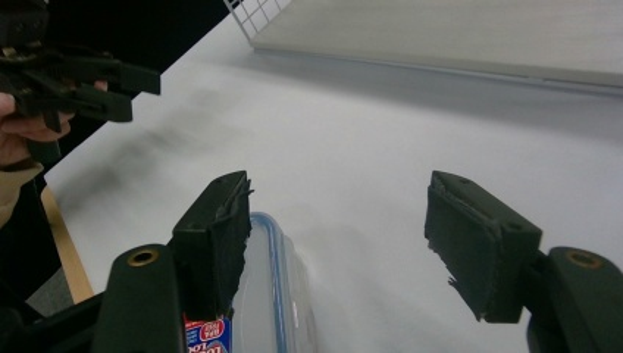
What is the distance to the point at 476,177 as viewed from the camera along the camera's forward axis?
0.645ft

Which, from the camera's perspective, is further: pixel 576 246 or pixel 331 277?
pixel 331 277

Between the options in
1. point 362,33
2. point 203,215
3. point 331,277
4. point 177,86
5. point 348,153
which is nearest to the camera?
point 203,215

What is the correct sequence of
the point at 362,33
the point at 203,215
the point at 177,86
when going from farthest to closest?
the point at 177,86 > the point at 362,33 > the point at 203,215

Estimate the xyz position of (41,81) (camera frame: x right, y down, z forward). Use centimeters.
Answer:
(-21.4, -7.5, 25.3)

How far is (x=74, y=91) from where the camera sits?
25.4cm

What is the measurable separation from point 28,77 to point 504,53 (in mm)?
366

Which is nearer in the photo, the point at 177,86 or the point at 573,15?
the point at 573,15

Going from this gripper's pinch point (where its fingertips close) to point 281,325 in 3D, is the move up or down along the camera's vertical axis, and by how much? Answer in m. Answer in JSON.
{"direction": "down", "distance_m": 0.058}

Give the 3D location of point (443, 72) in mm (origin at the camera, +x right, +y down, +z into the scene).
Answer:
(108, -84, 260)

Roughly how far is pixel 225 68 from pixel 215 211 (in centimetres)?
40.0

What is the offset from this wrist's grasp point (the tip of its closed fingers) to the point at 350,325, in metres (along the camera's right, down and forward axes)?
(0.013, 0.076, 0.063)

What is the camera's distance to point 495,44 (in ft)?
0.776

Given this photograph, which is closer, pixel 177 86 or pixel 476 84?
pixel 476 84

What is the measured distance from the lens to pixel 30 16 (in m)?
0.279

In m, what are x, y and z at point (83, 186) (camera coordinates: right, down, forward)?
(-0.289, 0.013, 0.402)

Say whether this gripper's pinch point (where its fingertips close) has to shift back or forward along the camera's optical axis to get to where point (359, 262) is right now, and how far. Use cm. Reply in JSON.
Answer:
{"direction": "forward", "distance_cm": 8.3}

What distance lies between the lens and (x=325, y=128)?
0.923ft

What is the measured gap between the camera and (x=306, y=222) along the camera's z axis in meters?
0.229

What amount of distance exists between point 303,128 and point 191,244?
0.232m

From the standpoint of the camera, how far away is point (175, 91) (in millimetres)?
453

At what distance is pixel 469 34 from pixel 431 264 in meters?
0.190

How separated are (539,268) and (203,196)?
0.263ft

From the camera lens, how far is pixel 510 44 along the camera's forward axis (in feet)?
0.755

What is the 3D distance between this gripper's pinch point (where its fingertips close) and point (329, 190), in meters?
0.126

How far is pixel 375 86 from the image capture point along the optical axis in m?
0.287

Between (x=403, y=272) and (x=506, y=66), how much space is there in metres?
0.162
